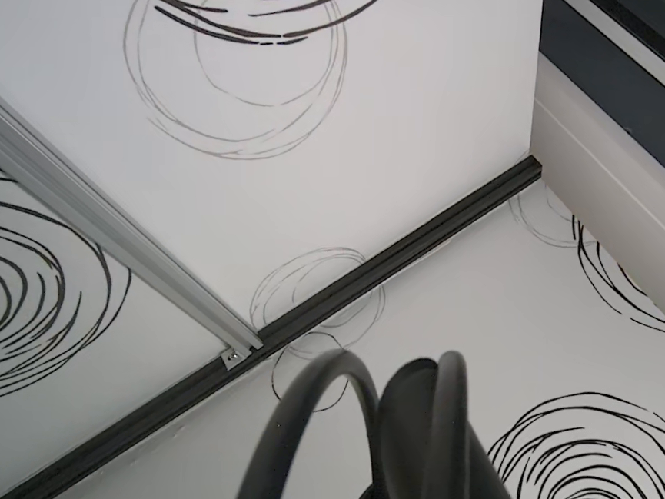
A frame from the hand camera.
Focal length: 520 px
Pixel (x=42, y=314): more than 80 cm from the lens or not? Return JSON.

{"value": false}

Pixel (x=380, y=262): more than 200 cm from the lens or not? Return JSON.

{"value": false}

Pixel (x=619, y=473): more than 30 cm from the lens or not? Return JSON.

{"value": true}

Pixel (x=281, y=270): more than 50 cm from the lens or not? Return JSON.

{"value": true}

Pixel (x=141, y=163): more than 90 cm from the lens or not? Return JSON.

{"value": false}

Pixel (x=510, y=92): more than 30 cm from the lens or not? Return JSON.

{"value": true}

